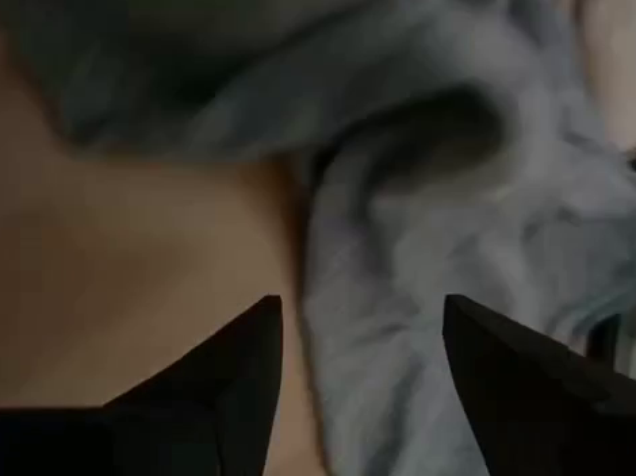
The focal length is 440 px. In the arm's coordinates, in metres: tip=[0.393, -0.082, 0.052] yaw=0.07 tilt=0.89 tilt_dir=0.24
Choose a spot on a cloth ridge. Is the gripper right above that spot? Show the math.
Cloth ridge: at (364, 314)
Where the gripper would land: (246, 277)
Error right in the image ≈ 0.055 m
Error up in the image ≈ -0.029 m
Image right, in the arm's axes = (cos(yaw), sin(yaw)) = (cos(0.07), sin(0.07)) = (0.998, 0.070)
Image up, in the arm's axes = (-sin(yaw), cos(yaw)) = (-0.070, 0.998)
Move = error right · image right + error up · image up = 0.055 · (0.998, 0.070) + (-0.029) · (-0.070, 0.998) = (0.057, -0.025) m
New position = tip + move = (0.393, -0.082) + (0.057, -0.025) = (0.450, -0.107) m
Length of the move = √(0.057² + (-0.025)²) = 0.062 m
Lined up (within 0.02 m)? 0.062 ≥ 0.02, so no
